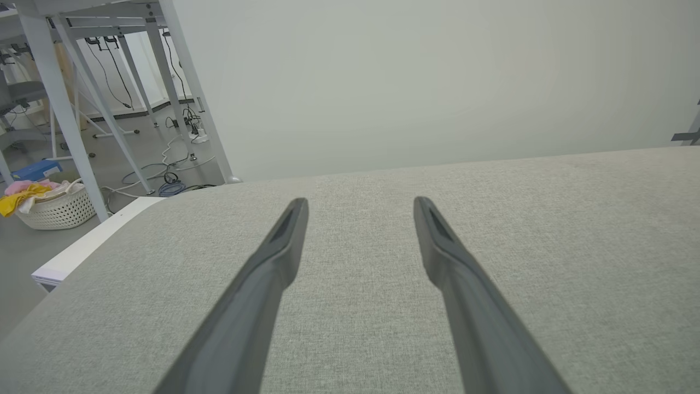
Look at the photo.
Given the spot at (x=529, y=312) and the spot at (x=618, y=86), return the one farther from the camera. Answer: the spot at (x=618, y=86)
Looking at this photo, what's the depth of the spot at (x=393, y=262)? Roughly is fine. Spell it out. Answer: twenty-five centimetres
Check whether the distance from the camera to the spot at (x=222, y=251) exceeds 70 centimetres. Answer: no
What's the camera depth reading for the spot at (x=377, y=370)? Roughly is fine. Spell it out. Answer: eighteen centimetres
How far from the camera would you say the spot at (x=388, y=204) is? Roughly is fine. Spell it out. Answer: thirty-three centimetres
